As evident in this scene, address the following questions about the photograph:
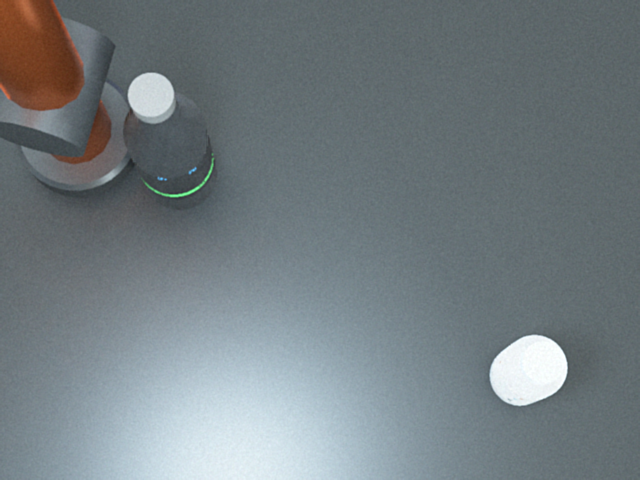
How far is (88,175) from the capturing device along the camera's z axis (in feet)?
3.665

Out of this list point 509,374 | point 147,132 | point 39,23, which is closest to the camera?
point 39,23

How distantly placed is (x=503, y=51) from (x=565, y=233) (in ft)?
0.532

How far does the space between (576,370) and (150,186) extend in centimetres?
37.0

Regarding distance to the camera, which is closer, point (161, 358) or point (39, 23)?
point (39, 23)

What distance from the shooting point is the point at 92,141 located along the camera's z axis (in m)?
1.081

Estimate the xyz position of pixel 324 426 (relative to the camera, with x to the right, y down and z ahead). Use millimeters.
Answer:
(4, 149, 1118)

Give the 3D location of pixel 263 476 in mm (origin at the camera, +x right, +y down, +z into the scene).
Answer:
(-45, 187, 1111)

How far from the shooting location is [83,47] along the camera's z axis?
0.981 metres

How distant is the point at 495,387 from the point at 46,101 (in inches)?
16.53

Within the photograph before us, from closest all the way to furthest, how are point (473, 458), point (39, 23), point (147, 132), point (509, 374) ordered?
1. point (39, 23)
2. point (147, 132)
3. point (509, 374)
4. point (473, 458)

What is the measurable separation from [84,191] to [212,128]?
119mm

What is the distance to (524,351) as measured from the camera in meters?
1.025

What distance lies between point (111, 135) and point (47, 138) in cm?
14.2

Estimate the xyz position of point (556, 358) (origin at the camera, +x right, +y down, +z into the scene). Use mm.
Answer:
(171, 86, 1016)

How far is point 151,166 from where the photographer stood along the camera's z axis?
1010 millimetres

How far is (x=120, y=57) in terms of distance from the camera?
1.172 meters

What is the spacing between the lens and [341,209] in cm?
115.1

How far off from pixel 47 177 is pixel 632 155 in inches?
18.81

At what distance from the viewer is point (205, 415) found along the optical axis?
1.119 m

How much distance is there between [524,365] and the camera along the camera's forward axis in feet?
3.329

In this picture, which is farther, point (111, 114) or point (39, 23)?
point (111, 114)
